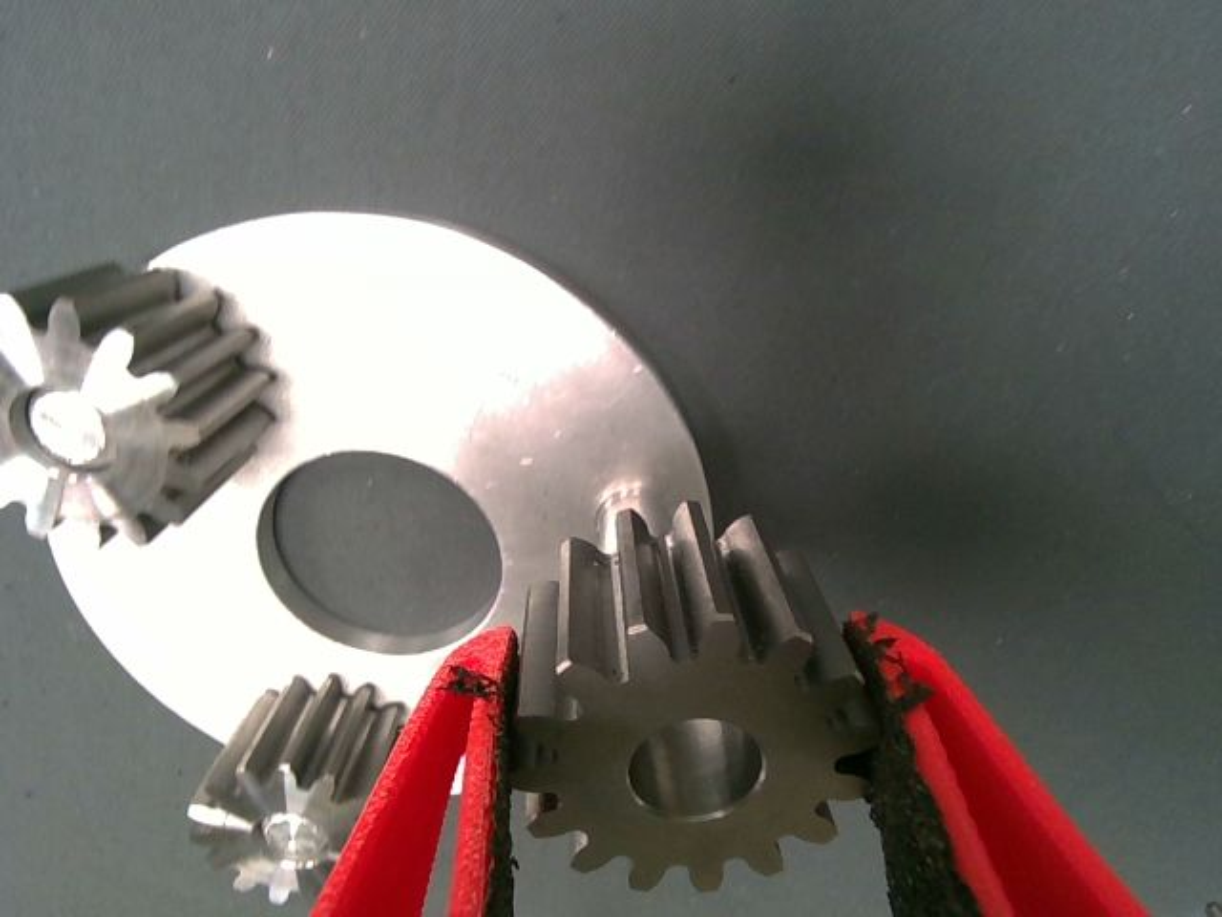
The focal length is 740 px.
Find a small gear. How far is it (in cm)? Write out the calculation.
Location: (694, 707)
Edge pixels: (521, 687), (868, 708)
Apparent span = sqrt((868 - 521)^2 + (708 - 687)^2) = 348 px
True span ≈ 3.9 cm
Distance from the camera = focal length * true span / apparent span = 740 * 3.9 / 348 = 8.3 cm
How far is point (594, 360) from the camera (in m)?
0.138
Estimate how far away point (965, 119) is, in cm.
12.9
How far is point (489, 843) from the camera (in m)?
0.065
